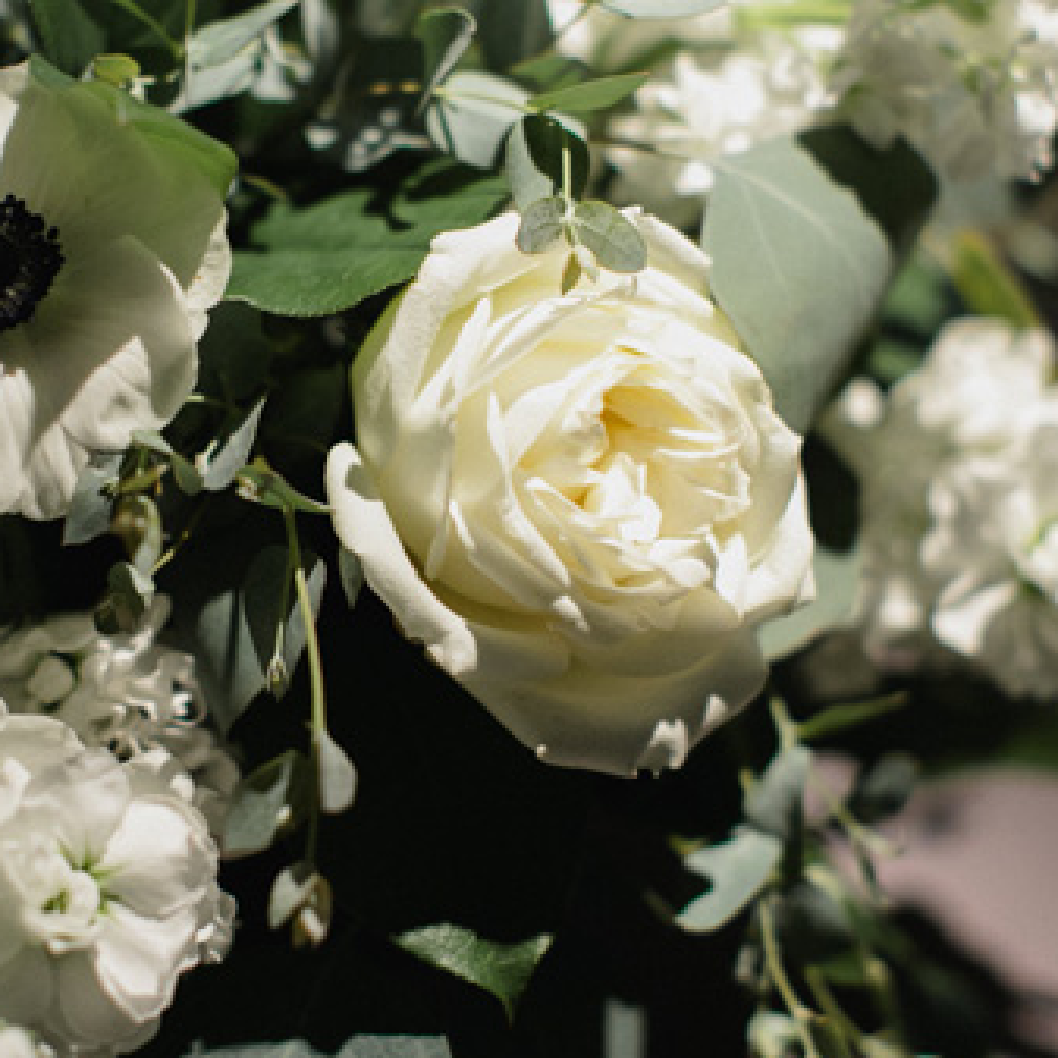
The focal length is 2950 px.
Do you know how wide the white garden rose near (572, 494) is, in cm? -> roughly 8.5 cm
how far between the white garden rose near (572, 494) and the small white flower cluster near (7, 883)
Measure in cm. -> roughly 10.2 cm
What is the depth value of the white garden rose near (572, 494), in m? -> roughly 0.441 m
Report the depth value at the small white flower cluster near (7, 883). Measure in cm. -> roughly 41.8 cm
